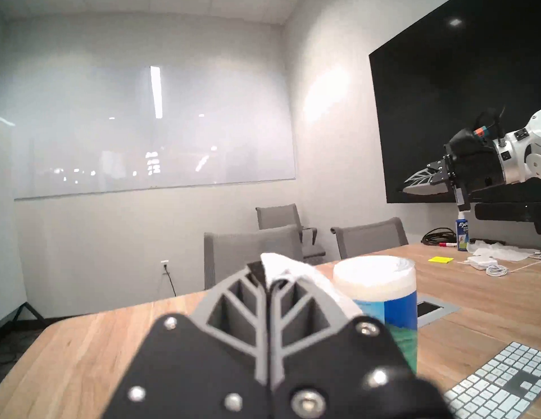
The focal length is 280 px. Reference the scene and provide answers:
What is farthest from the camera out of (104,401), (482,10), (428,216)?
(428,216)

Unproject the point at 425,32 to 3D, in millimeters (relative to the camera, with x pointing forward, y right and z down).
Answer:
(1227, 792, -889)

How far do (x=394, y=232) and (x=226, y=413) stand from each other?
1.573 metres

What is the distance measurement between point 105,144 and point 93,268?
3.808ft

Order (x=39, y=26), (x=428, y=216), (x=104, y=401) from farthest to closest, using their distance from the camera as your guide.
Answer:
(x=39, y=26) > (x=428, y=216) > (x=104, y=401)

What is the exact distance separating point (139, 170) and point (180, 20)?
1660 millimetres

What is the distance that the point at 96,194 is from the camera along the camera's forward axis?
7.921 ft

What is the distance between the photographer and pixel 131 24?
8.052 feet

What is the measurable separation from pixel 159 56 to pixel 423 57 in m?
2.432

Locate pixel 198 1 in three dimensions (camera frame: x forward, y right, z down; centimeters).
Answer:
(245.3, -72.4, -207.8)

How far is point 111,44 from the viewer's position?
2.401 m

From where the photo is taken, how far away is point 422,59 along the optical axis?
1.285 metres

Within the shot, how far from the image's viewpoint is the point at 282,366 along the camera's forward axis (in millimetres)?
67

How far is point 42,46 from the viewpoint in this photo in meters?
2.160

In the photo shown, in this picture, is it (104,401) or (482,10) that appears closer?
(104,401)

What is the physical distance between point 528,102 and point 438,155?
0.491 m

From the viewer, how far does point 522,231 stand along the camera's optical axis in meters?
1.060

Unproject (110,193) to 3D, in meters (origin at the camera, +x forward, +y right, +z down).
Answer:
(2.458, -1.494, -0.137)

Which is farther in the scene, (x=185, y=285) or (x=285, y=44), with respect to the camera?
(x=285, y=44)

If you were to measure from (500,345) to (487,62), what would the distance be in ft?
3.686

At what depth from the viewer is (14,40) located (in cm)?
204.5

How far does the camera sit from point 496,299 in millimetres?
632
